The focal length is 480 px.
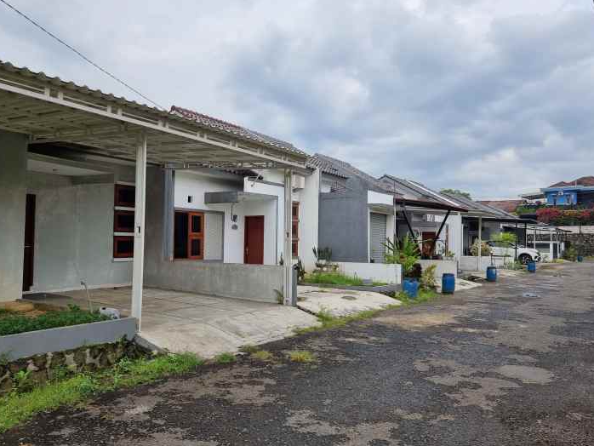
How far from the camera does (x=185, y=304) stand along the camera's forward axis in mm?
10152

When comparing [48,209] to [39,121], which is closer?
[39,121]

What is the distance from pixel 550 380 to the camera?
6.54 metres

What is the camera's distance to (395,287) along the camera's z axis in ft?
50.0

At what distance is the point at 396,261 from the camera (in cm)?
1649

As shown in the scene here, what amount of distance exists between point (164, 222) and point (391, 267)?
7372mm

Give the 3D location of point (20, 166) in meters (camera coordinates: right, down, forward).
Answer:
(-5.17, -1.06, 8.76)

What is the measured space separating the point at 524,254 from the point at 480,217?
29.7 feet

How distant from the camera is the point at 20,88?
5.47 metres

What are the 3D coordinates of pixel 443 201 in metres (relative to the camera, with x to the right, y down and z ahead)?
(8.73, -1.29, 28.83)

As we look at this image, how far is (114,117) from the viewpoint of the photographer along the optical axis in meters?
6.57

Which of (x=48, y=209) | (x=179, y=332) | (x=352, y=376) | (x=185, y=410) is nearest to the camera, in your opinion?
(x=185, y=410)

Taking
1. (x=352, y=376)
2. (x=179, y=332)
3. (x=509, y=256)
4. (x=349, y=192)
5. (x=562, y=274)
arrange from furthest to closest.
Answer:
(x=509, y=256)
(x=562, y=274)
(x=349, y=192)
(x=179, y=332)
(x=352, y=376)

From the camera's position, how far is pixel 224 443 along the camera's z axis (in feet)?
14.0

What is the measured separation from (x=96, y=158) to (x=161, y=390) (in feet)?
22.7

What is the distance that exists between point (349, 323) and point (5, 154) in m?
7.56

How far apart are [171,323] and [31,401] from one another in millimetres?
3195

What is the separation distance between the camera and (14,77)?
17.5ft

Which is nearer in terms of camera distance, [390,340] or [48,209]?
[390,340]

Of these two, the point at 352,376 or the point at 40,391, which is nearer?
the point at 40,391

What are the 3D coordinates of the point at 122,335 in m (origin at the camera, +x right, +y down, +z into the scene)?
(-2.53, 1.63, 6.80)

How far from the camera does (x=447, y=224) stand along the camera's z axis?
2807cm

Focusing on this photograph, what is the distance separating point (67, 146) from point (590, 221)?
1957 inches
